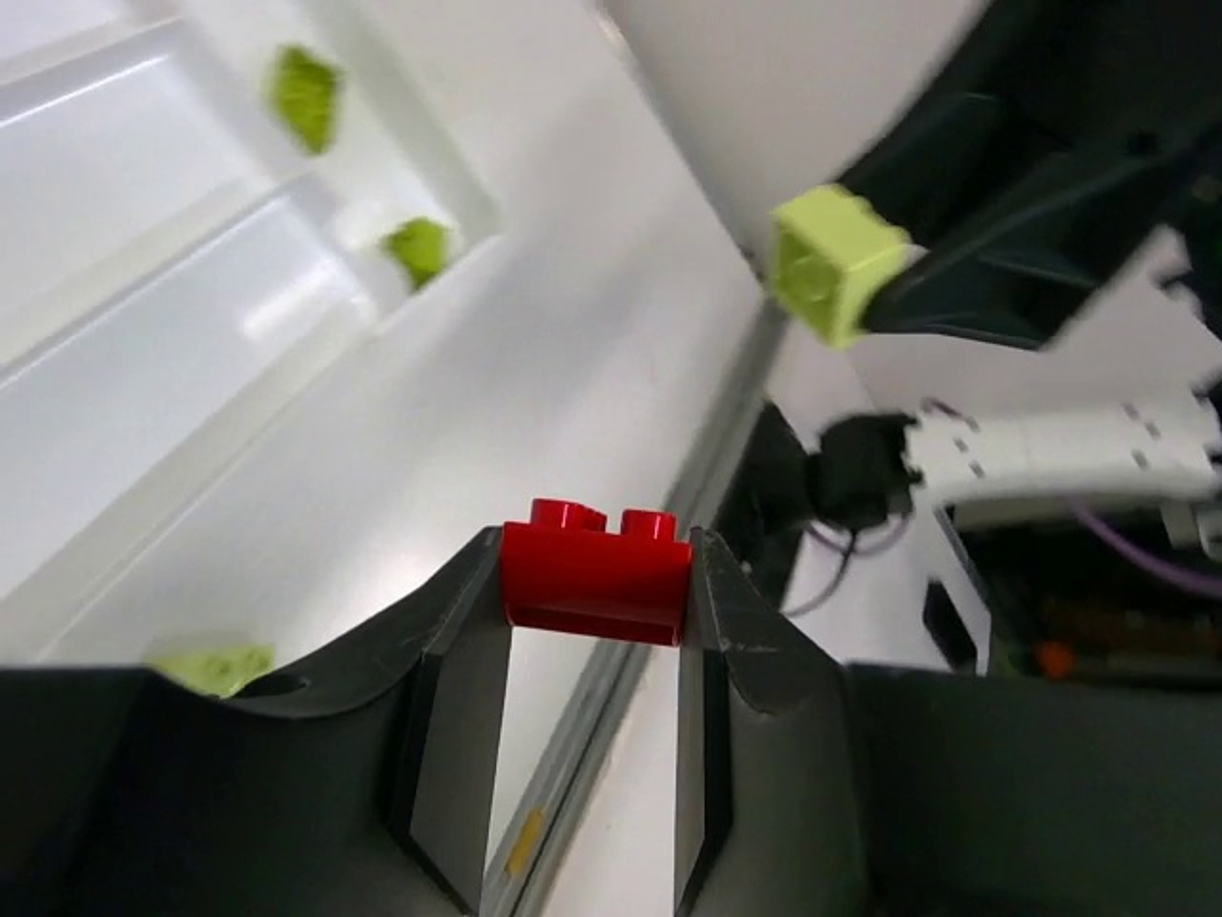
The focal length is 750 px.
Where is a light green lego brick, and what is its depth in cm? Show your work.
Pixel: (837, 249)
Opposite edges: (788, 310), (869, 206)
Span in the image = √((869 - 788)² + (310 - 206)²) = 132 px
Physical span ≈ 3.5 cm
Distance = focal length × physical span / span in the image = 750 × 3.5 / 132 = 19.9 cm
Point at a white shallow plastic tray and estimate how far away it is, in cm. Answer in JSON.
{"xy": [396, 167], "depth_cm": 45.5}
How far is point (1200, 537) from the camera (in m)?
0.868
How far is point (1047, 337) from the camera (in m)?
0.237
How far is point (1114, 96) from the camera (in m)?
0.208
